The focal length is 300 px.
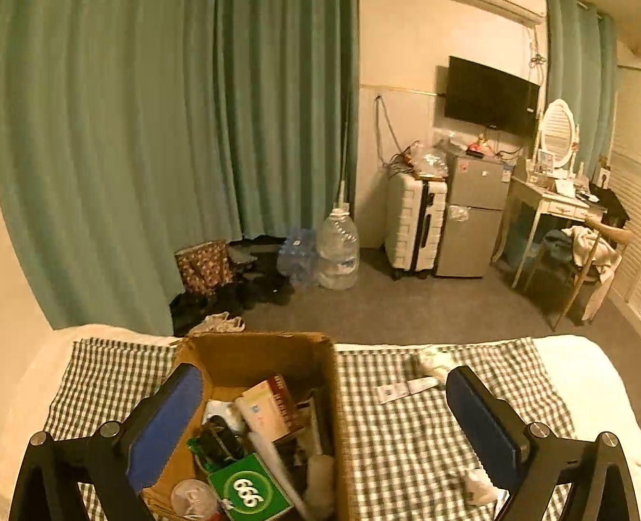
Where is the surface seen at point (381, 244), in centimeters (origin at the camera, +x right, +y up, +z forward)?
(42.0, 11.2, 200.7)

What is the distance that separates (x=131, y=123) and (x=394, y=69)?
1.42m

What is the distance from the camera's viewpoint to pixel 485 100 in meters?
1.38

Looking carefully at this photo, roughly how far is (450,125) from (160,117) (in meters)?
1.59

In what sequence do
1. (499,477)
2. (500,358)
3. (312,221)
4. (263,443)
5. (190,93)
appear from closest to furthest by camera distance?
(499,477) < (263,443) < (500,358) < (190,93) < (312,221)

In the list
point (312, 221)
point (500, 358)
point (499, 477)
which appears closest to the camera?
point (499, 477)

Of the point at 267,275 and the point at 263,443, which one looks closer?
the point at 263,443

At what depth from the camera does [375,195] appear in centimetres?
184.6

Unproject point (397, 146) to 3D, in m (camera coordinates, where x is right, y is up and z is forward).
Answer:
(0.469, 0.707, 1.674)

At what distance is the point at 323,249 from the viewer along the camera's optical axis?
1.54 m

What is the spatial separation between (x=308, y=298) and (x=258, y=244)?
659 mm

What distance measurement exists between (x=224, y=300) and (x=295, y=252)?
451 millimetres

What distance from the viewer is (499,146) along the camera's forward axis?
1551 millimetres

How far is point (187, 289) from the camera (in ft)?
4.71

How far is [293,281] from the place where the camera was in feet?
5.24

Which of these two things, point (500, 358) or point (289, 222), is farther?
point (289, 222)

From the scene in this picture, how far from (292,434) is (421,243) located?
1.40 m

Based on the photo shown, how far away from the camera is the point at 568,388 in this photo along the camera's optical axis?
15.53 inches

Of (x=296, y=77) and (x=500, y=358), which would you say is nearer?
(x=500, y=358)

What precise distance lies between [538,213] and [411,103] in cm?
97.6

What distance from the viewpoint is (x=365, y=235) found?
1.99m

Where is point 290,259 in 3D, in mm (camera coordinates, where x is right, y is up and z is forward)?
(-163, 6, 1586)

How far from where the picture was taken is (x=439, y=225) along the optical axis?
4.944 ft
